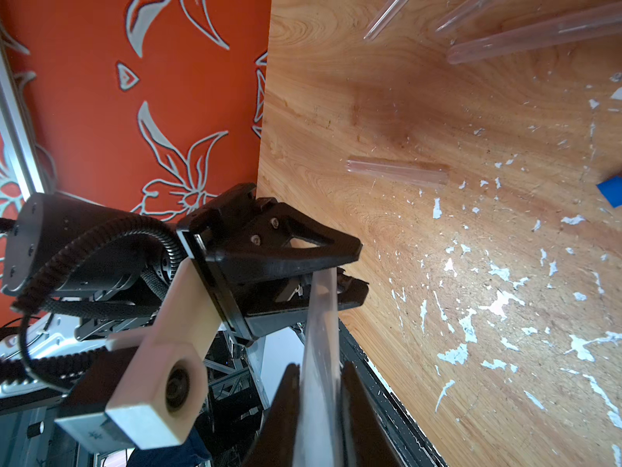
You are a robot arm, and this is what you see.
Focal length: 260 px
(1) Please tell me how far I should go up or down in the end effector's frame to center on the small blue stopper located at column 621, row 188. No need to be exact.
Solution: up 4 cm
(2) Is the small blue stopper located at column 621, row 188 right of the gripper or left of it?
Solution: right
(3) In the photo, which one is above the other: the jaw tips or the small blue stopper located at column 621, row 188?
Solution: the small blue stopper located at column 621, row 188
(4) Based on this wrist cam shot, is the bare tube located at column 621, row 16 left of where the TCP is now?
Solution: no
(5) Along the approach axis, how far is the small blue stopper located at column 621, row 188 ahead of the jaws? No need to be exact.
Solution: approximately 8 cm
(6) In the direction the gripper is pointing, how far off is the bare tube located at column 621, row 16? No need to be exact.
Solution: approximately 13 cm
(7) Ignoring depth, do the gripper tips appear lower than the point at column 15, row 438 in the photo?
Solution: no
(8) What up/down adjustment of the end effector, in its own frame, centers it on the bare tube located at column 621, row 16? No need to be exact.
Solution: up 12 cm
